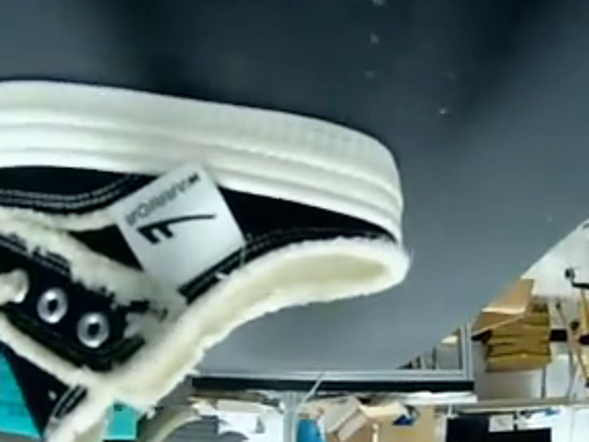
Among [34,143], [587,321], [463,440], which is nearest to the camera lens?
[34,143]

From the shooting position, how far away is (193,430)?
2.75m

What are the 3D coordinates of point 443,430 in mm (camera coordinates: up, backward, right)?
(-1464, -2708, 1079)

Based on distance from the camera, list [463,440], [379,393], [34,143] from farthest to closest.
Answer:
1. [463,440]
2. [379,393]
3. [34,143]

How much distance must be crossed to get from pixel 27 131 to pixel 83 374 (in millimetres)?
88

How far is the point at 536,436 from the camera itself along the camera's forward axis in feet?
7.99

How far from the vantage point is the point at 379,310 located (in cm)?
39.6

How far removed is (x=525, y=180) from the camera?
190 millimetres

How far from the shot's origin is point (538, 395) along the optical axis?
286.6 centimetres

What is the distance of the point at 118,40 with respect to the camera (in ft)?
0.42

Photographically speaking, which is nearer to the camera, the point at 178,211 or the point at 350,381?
the point at 178,211

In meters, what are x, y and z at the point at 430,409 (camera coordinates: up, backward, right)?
(-0.788, -1.656, 0.588)

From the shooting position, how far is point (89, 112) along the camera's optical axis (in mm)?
141

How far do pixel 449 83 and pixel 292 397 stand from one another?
54.20 inches

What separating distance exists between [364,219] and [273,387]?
1.31 m

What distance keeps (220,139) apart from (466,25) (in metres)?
0.09

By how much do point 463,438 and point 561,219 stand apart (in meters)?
3.09

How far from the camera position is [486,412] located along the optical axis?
2649mm

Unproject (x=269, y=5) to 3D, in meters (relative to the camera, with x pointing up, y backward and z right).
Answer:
(0.066, -0.119, -0.008)

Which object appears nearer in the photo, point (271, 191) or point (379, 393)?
point (271, 191)

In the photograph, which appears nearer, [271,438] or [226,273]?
[226,273]

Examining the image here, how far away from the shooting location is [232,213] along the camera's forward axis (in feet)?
0.49

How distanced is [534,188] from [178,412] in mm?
2178
